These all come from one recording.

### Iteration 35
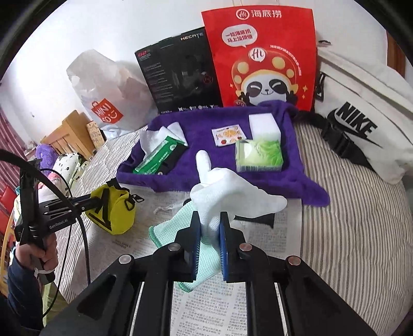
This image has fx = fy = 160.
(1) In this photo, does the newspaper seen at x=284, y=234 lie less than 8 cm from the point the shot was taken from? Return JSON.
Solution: {"value": false}
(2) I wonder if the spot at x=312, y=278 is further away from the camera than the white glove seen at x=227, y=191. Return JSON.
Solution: {"value": false}
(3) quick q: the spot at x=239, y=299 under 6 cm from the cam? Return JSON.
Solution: {"value": false}
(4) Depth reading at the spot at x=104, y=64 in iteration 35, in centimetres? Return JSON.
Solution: {"value_cm": 28.1}

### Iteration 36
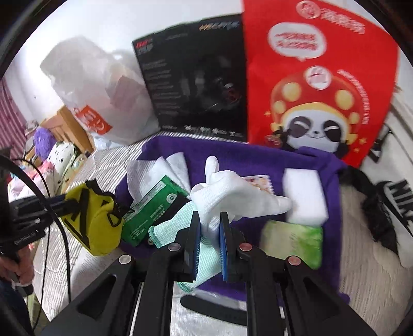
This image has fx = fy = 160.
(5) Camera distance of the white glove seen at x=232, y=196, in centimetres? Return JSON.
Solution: {"value_cm": 11.9}
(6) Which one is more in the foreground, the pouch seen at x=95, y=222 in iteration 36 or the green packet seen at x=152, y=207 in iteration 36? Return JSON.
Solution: {"value": "pouch"}

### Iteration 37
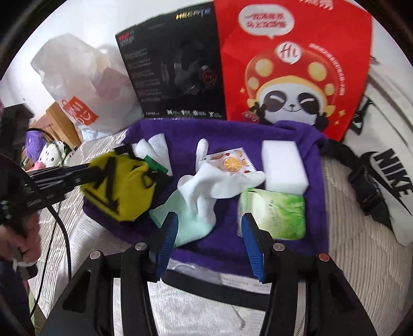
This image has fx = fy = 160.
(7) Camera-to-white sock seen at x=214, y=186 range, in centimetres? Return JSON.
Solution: {"value_cm": 17.0}
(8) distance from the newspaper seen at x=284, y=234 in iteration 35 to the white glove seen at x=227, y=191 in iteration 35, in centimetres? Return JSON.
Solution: {"value_cm": 12.2}

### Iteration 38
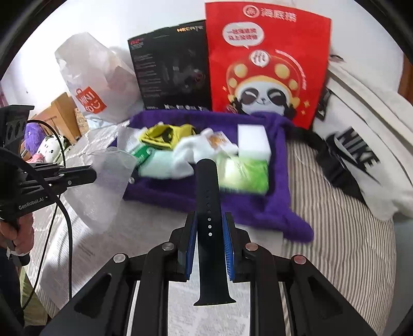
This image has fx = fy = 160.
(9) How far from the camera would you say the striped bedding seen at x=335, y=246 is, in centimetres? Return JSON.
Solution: {"value_cm": 15.9}
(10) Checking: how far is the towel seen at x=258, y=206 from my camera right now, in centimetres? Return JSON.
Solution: {"value_cm": 20.6}
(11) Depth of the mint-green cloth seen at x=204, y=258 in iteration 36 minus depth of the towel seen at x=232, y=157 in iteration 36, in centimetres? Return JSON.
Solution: {"value_cm": -14.3}
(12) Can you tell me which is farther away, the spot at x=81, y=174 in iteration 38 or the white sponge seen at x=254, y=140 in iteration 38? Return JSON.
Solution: {"value": "white sponge seen at x=254, y=140 in iteration 38"}

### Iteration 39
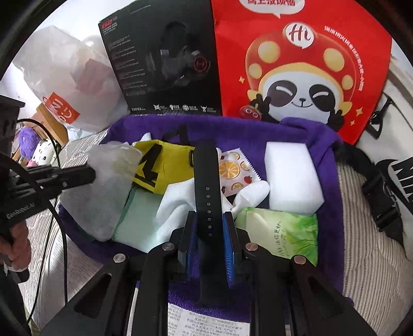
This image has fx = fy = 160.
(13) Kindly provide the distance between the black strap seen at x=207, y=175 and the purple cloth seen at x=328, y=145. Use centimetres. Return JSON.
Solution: {"value_cm": 14.5}
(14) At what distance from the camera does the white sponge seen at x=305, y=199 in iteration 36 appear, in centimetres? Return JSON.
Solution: {"value_cm": 17.2}

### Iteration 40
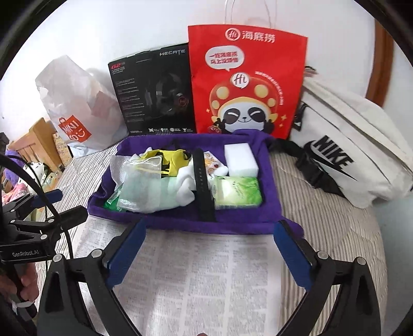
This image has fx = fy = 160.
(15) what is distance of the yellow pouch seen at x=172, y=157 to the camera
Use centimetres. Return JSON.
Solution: {"value_cm": 27.8}
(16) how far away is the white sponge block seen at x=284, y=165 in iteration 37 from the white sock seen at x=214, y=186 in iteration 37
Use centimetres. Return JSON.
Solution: {"value_cm": 9.3}
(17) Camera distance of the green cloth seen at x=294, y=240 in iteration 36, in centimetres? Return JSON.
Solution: {"value_cm": 14.7}
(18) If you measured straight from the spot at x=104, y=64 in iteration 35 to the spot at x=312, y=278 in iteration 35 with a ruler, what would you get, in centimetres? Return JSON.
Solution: {"value_cm": 54.0}
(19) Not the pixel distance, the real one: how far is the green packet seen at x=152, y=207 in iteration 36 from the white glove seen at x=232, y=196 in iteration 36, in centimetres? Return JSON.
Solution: {"value_cm": 15.4}
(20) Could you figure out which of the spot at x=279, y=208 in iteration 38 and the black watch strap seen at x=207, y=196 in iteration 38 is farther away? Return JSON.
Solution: {"value": "spot at x=279, y=208 in iteration 38"}
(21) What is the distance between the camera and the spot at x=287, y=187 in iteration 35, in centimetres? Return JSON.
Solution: {"value_cm": 19.0}
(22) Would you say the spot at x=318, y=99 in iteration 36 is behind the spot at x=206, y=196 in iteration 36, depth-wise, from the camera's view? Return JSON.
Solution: {"value": true}
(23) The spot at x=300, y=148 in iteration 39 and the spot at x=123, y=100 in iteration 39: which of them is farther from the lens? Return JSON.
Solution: {"value": "spot at x=123, y=100 in iteration 39"}
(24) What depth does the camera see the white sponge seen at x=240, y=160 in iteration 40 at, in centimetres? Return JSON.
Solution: {"value_cm": 28.7}
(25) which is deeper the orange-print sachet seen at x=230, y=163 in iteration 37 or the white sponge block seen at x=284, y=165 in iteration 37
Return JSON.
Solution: {"value": "orange-print sachet"}
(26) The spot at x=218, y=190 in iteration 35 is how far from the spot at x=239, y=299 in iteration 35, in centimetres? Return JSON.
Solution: {"value_cm": 13.9}
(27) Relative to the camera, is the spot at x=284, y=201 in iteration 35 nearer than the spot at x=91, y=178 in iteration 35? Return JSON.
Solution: {"value": true}
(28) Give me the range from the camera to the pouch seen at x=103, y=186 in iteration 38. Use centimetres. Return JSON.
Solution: {"value_cm": 15.6}
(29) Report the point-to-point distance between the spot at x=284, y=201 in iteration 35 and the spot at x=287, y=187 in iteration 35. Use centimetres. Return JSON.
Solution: {"value_cm": 4.5}
